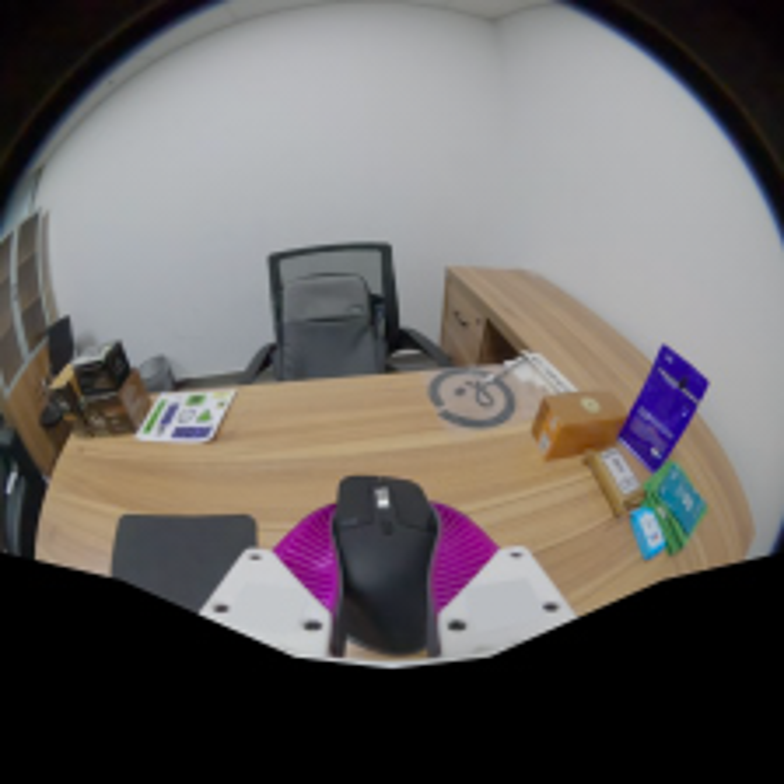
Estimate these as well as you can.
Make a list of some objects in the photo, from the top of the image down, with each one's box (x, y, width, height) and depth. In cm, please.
1. black office chair: [242, 242, 210, 143]; 88.8 cm
2. gray trash bin: [140, 357, 35, 35]; 158.9 cm
3. white sticker sheet: [136, 388, 98, 56]; 47.9 cm
4. brown cardboard box: [532, 392, 94, 66]; 37.8 cm
5. black mouse pad: [112, 514, 144, 98]; 26.9 cm

